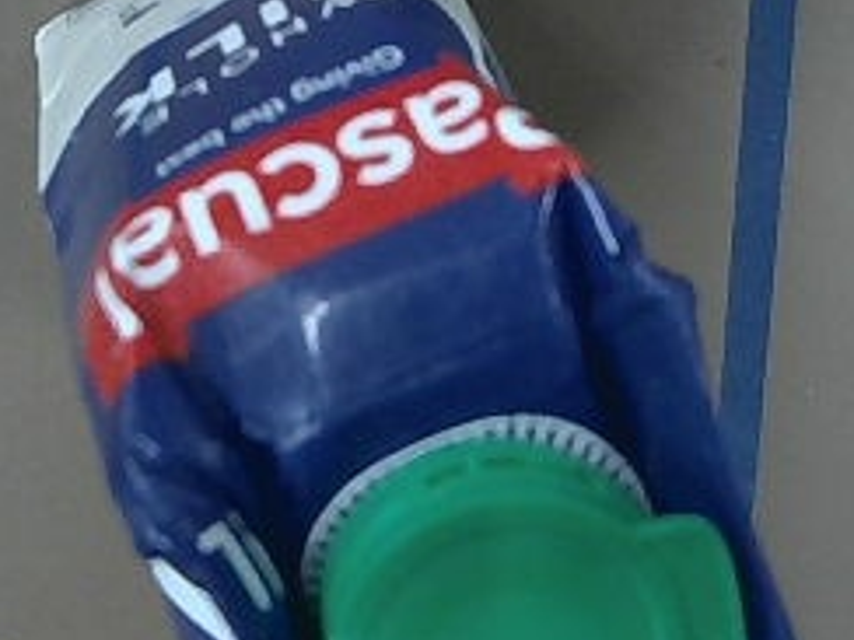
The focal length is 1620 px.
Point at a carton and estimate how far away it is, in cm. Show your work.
Position in the image: (358, 278)
Edge pixels: (164, 597), (709, 388)
Size in the image = √((709 - 164)² + (597 - 388)²) = 584 px
True size ≈ 4.8 cm
Distance = focal length · true size / size in the image = 1620 · 4.8 / 584 = 13.3 cm
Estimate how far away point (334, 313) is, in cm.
14.0
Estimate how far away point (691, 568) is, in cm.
13.2
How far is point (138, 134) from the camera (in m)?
0.169
